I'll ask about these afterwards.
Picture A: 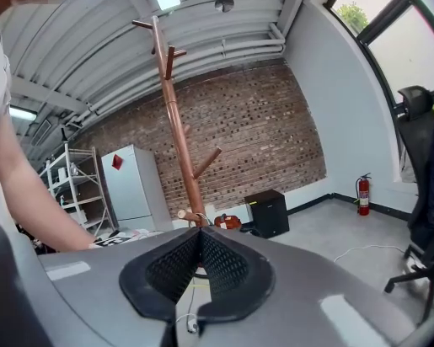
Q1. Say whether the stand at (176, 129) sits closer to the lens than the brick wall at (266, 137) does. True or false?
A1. true

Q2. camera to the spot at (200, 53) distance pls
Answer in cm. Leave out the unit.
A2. 125

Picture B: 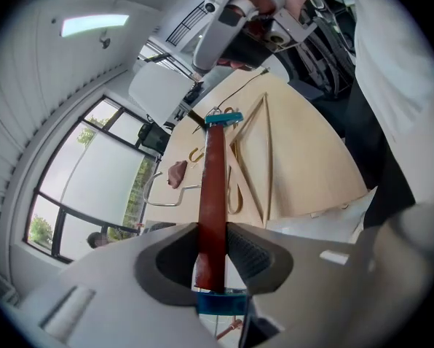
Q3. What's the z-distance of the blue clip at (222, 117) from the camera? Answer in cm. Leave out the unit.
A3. 15

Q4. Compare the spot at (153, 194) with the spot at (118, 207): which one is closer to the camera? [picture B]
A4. spot at (153, 194)

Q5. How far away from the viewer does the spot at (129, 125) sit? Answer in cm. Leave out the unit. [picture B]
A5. 211

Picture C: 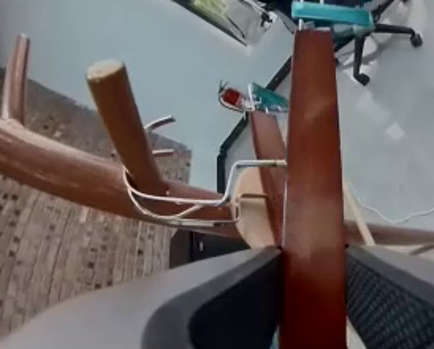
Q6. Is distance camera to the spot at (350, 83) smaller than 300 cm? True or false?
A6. true

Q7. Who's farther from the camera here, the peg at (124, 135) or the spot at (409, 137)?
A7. spot at (409, 137)

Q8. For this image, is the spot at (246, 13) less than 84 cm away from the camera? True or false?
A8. false

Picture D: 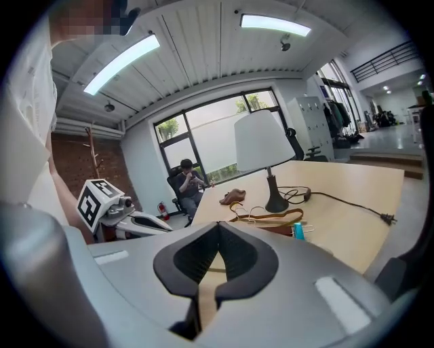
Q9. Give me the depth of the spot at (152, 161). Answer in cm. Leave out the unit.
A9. 232

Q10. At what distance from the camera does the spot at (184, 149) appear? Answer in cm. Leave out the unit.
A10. 257

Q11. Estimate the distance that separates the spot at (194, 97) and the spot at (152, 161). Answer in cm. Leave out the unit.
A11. 189

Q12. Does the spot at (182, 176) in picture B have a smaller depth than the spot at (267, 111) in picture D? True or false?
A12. false

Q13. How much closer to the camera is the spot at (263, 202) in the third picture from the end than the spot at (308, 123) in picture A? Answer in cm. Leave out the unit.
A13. 152

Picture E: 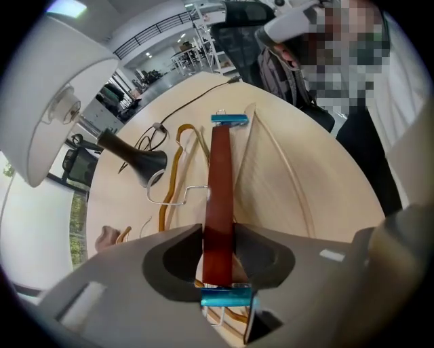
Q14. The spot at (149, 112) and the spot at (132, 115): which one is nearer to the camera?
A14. spot at (149, 112)

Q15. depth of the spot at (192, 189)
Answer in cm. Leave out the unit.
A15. 16

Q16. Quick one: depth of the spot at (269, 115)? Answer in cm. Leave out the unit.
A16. 18

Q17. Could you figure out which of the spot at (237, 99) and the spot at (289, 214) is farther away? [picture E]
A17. spot at (237, 99)

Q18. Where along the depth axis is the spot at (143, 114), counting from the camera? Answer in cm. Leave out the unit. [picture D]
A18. 204

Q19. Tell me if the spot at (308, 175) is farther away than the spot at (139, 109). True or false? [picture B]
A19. false

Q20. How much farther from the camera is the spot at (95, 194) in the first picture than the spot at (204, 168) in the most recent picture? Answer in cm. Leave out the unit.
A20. 166

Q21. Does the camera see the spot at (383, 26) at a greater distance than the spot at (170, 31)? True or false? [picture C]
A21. false

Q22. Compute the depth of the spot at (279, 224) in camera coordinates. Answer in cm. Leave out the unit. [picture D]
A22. 28

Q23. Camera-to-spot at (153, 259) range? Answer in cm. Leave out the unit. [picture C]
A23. 169

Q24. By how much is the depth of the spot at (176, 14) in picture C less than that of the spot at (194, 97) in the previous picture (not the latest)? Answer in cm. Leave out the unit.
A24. 54

